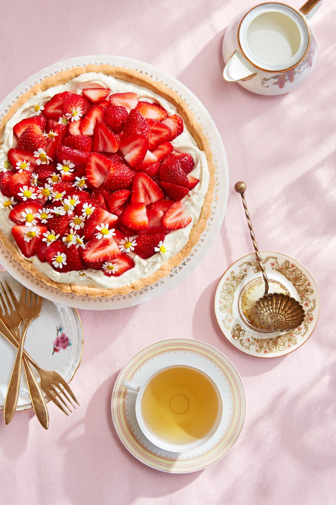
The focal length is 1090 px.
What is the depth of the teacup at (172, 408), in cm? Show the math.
Endpoints: (137, 419), (220, 395)
True size ≈ 9.4 cm
Size in pixels = √((220 - 137)² + (419 - 395)²) = 86 px
Depth = focal length × true size / size in pixels = 1090 × 9.4 / 86 = 119.1 cm
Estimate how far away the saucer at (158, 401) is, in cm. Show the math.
Endpoints: (110, 406), (246, 406)
True size ≈ 14.8 cm
Size in pixels = 246 - 110 = 136 px
Depth = focal length × true size / size in pixels = 1090 × 14.8 / 136 = 118.6 cm
